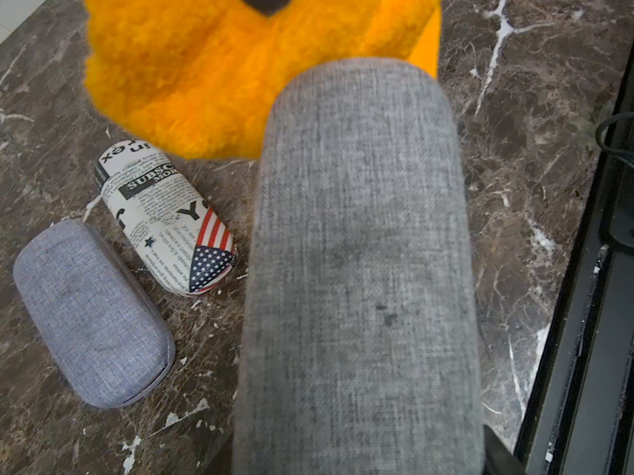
Q: Would the point at x=355, y=136 be farther from the viewpoint than the point at x=608, y=7?
A: no
Q: Check whether the point at x=386, y=470 lies at a greater depth than the point at x=5, y=372.
A: no
Q: which is nearer, the point at x=334, y=460 or the point at x=212, y=129
A: The point at x=334, y=460, by the look of it.
Q: Please report the distance between the lens and the point at x=435, y=358. No need to be exact.
A: 7 cm.
Q: If you stretched a string from the point at x=212, y=129 straight to the point at x=5, y=372, how long would it be? No need to be exact.
A: ~31 cm
